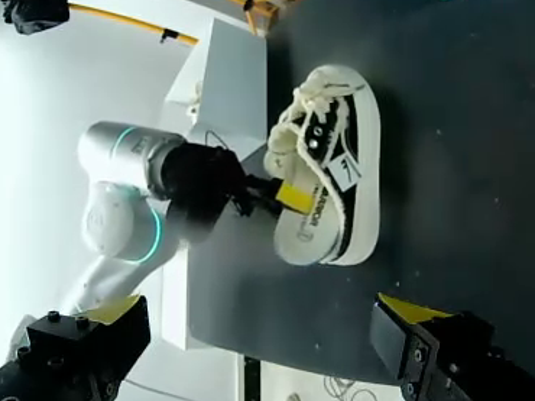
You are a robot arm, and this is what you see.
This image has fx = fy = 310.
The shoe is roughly 5 inches across.
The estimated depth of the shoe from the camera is 12 inches.
